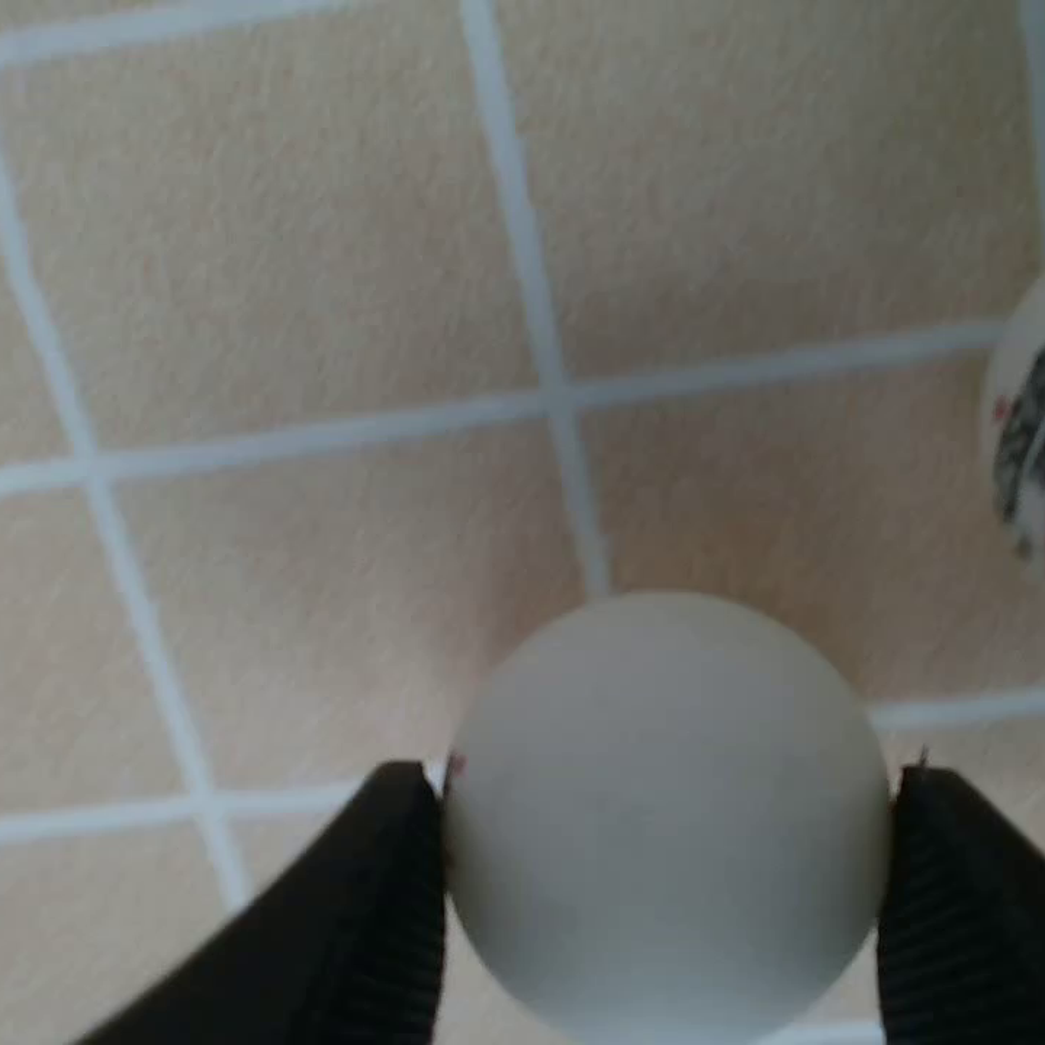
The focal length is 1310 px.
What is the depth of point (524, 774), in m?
0.104
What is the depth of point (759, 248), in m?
0.121
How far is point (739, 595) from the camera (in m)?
0.133
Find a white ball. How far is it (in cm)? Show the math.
Position in the image: (666, 788)
Edge pixels: (447, 819), (888, 819)
Apparent size = 888 − 447 = 441 px
True size ≈ 3.6 cm
Distance from the camera = focal length × true size ÷ apparent size = 1310 × 3.6 ÷ 441 = 10.7 cm
